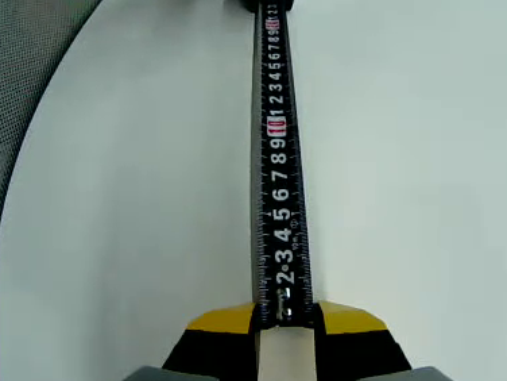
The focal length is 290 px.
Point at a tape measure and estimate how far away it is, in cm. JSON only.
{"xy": [282, 264], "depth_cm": 11.7}
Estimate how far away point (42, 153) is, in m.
0.169
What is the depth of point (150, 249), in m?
0.139
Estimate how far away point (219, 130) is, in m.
0.171
